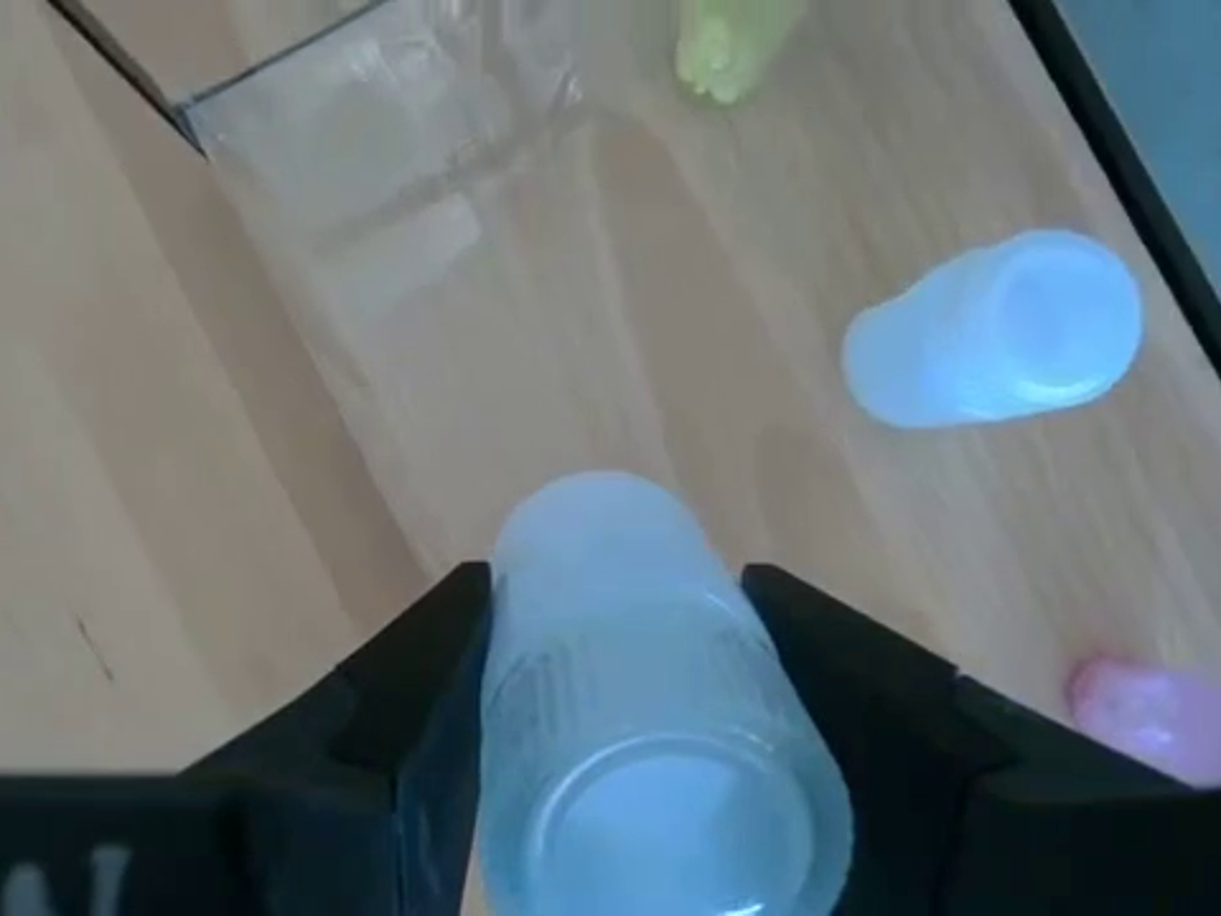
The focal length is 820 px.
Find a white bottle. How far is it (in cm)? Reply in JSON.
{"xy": [993, 332], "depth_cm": 14.4}
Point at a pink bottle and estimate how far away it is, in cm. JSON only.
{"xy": [1179, 718], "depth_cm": 16.4}
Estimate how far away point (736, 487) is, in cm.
19.7
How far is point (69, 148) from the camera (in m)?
0.249
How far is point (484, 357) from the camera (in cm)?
20.1
